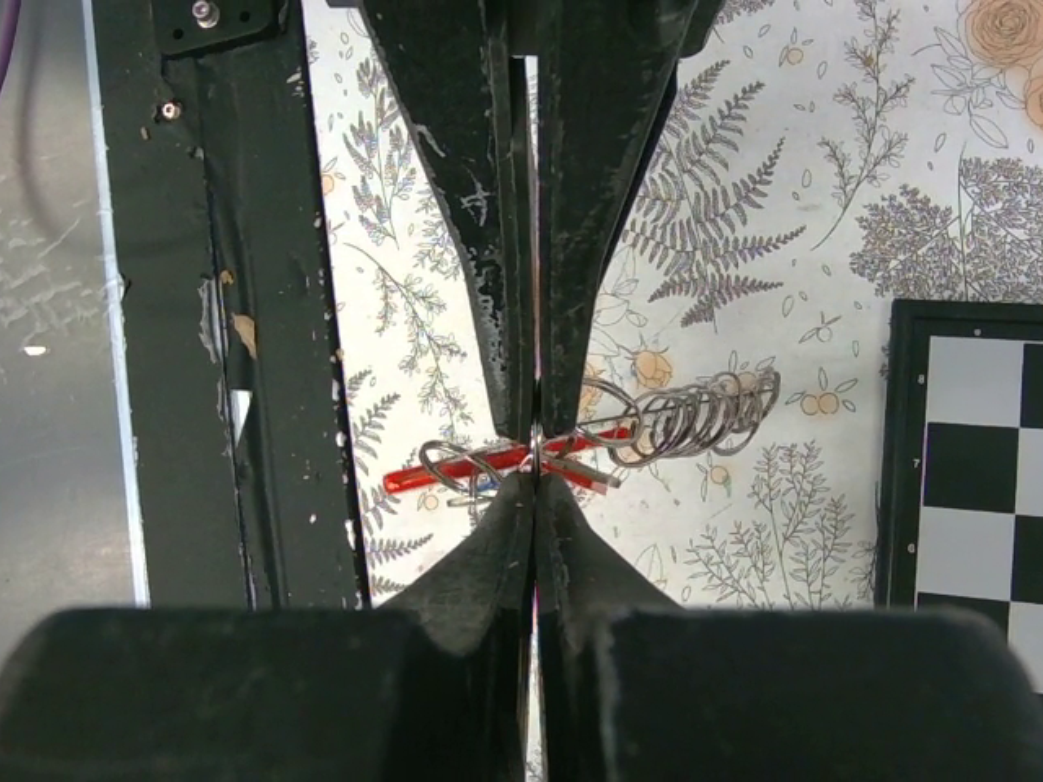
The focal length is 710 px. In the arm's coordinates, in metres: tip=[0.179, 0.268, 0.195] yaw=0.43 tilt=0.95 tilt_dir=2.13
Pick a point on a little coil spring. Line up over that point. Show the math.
Little coil spring: pixel (732, 411)
Going straight down, the gripper lands at: (611, 463)
Error right in the image ≈ 0.055 m
Error up in the image ≈ 0.024 m
Image right, in the arm's axes = (cos(yaw), sin(yaw)) = (cos(0.43), sin(0.43)) = (0.909, 0.417)
Image up, in the arm's axes = (-sin(yaw), cos(yaw)) = (-0.417, 0.909)
Move = error right · image right + error up · image up = 0.055 · (0.909, 0.417) + 0.024 · (-0.417, 0.909) = (0.040, 0.045) m
New position = tip + move = (0.179, 0.268) + (0.040, 0.045) = (0.219, 0.313) m
Length of the move = √(0.040² + 0.045²) = 0.060 m
Lined up to begin with (within 0.02 m)? 0.060 ≥ 0.02, so no
